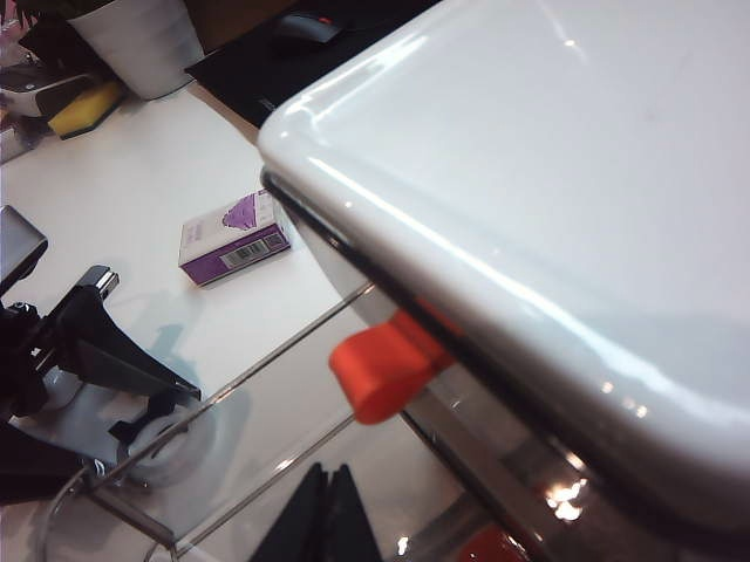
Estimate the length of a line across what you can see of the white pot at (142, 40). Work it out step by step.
Physical size ≈ 13.2 cm
Opposite edges: (107, 62), (192, 25)
Size in pixels = √((192 - 107)² + (62 - 25)²) = 93 px
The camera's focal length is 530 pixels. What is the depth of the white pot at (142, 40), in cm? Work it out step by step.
Distance from the camera = focal length × physical size / size in pixels = 530 × 13.2 / 93 = 75.2 cm
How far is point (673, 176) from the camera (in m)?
0.072
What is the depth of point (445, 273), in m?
0.076
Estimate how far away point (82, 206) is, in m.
0.592
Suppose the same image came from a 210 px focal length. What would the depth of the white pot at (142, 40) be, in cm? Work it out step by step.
Distance from the camera = focal length × physical size / size in pixels = 210 × 13.2 / 93 = 29.8 cm
